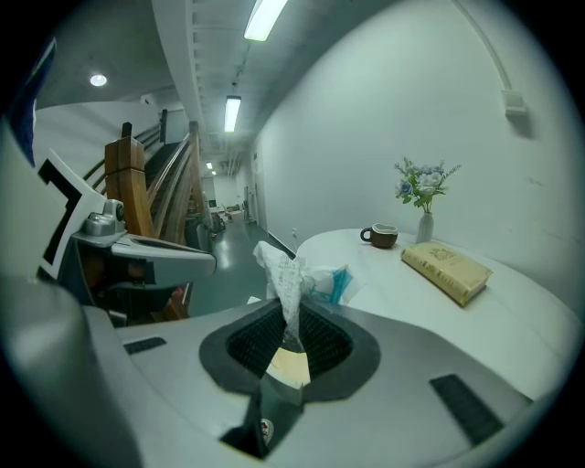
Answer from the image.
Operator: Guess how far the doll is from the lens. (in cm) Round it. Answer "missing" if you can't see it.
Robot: missing
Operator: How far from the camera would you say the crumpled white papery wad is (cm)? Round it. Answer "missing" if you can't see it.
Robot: 11 cm
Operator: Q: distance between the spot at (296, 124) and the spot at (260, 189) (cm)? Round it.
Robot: 179 cm
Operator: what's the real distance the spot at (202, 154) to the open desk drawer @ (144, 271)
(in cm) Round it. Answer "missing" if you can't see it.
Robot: missing
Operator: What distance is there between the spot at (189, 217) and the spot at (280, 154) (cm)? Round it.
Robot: 149 cm
